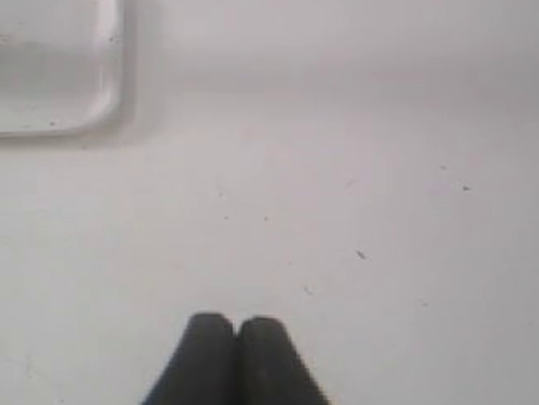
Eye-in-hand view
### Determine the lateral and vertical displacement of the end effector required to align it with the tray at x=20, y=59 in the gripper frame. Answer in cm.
left 12.4, then down 4.5

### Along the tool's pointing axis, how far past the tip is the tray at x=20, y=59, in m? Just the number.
0.388

